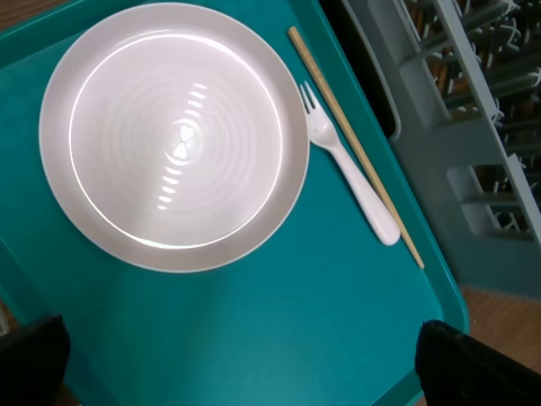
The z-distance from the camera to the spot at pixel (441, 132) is 11 in.
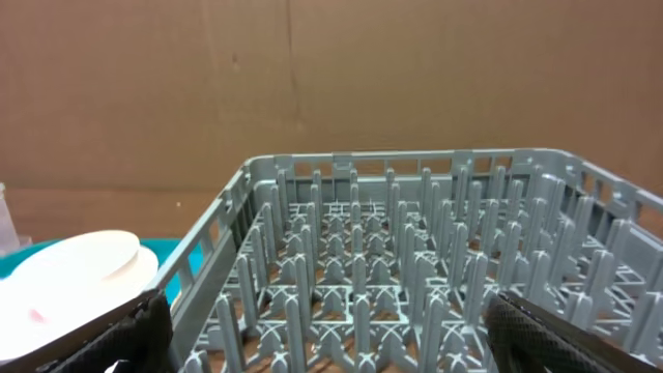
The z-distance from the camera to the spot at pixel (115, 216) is 23 in.
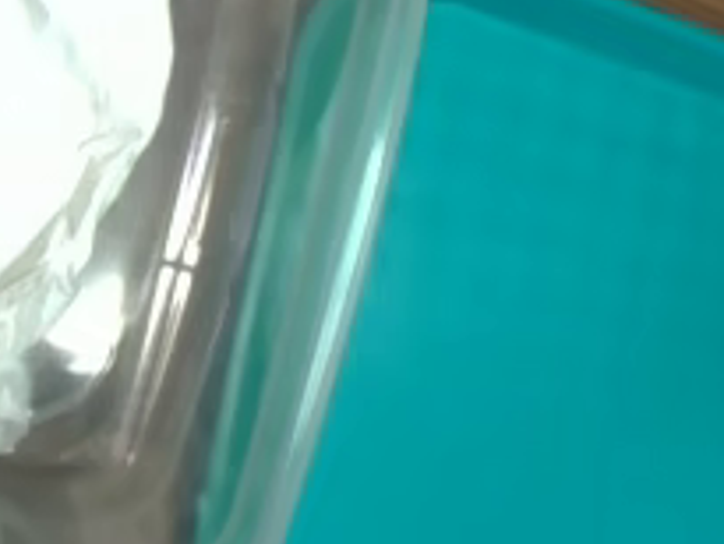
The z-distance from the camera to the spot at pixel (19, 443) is 11 in.
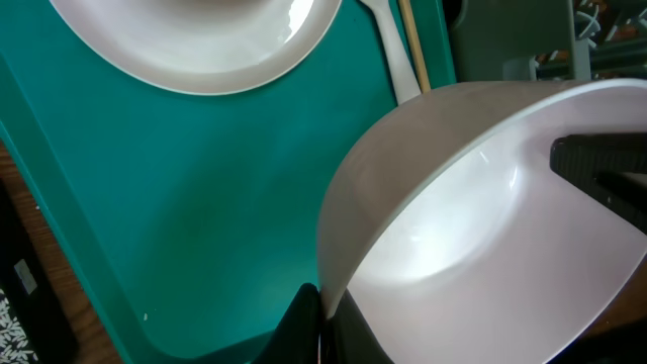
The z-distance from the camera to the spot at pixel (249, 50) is 9 in.
